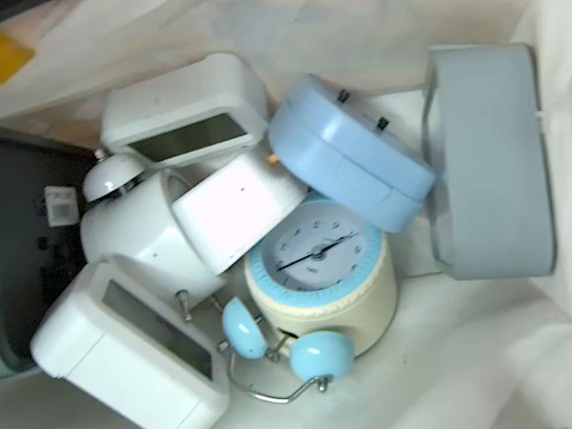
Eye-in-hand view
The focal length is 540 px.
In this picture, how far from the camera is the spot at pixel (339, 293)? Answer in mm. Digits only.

283

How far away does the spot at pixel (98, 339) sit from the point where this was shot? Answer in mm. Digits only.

248

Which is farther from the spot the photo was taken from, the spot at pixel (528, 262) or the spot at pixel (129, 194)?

spot at pixel (129, 194)

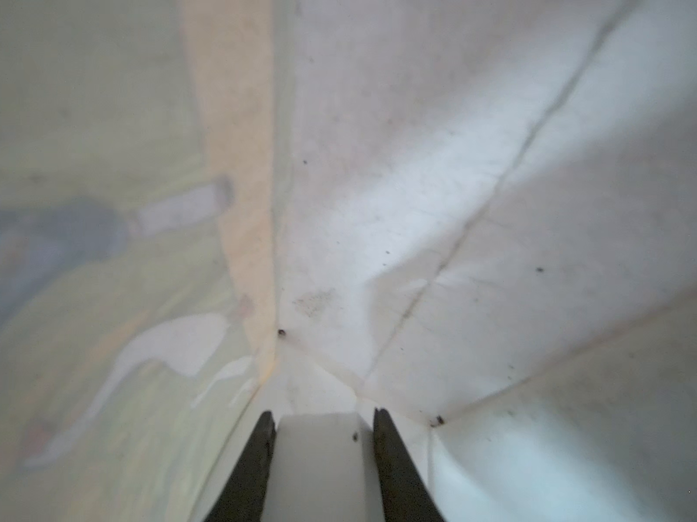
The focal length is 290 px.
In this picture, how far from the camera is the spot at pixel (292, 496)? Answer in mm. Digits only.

69

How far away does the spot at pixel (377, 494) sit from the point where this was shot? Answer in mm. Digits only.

73

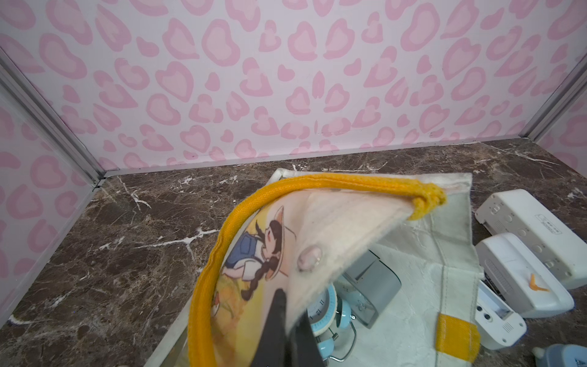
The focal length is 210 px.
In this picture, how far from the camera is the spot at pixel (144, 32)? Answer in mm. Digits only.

370

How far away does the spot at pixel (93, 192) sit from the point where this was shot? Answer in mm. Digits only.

494

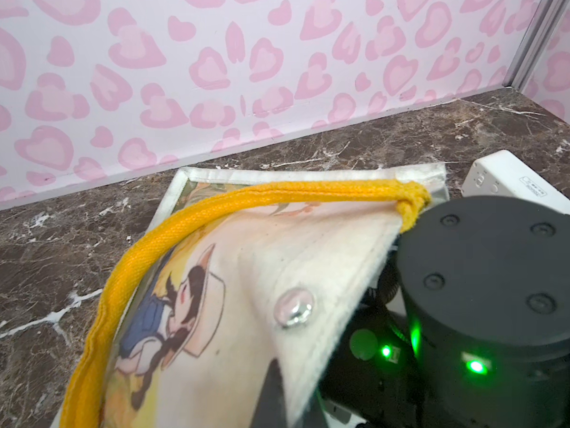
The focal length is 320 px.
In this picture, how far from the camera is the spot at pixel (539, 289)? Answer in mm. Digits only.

86

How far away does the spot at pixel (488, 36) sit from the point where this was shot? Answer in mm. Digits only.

601

